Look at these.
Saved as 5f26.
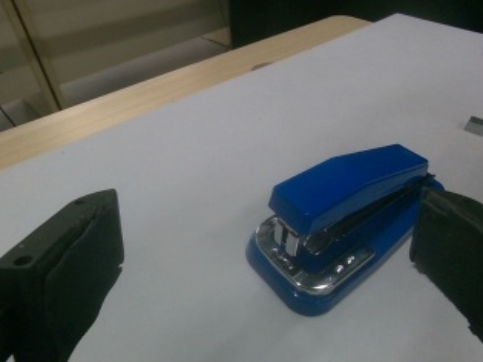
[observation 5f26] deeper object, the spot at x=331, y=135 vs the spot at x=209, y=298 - The spot at x=331, y=135.
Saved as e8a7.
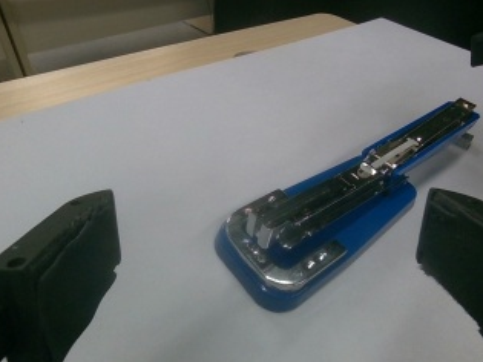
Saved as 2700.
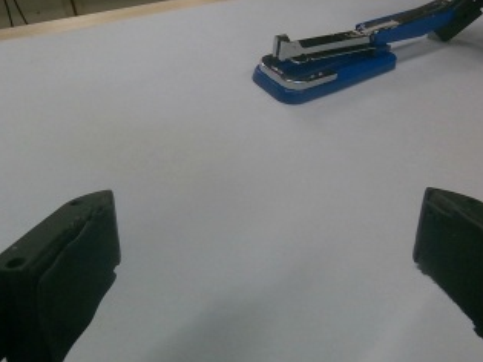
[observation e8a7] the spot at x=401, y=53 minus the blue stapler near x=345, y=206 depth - 9.1 in.
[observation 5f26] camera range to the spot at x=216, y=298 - 6.8 in.
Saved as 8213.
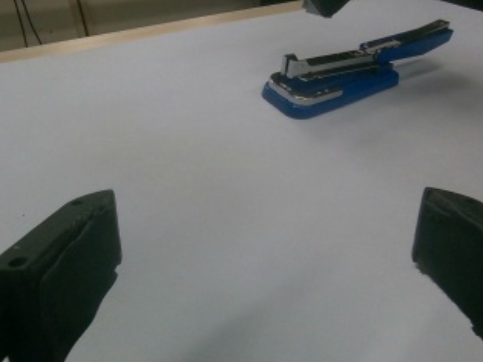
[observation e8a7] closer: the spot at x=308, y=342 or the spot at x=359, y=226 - The spot at x=308, y=342.
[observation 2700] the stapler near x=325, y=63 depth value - 10.8 in.
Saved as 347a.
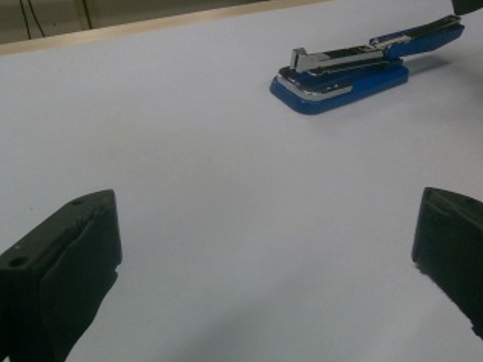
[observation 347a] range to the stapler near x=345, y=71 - 11.4 in.
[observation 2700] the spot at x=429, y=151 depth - 9.0 in.
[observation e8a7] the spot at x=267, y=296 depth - 6.2 in.
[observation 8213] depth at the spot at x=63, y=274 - 2.6 in.
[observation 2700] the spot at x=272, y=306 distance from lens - 5.8 in.
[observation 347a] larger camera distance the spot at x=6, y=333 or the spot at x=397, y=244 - The spot at x=397, y=244.
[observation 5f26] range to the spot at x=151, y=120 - 11.8 in.
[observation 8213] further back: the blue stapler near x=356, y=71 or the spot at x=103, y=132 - The blue stapler near x=356, y=71.
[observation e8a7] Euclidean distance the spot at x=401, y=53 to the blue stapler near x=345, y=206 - 12.6 in.
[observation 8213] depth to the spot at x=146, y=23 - 58.4 in.
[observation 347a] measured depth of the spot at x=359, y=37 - 15.8 in.
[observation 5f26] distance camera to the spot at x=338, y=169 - 6.4 in.
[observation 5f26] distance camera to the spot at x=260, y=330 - 6.3 in.
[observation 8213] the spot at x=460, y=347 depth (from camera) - 5.7 in.
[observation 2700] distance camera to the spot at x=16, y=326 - 2.4 in.
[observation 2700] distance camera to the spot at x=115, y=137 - 8.8 in.
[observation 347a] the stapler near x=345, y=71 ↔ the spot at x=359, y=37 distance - 5.8 in.
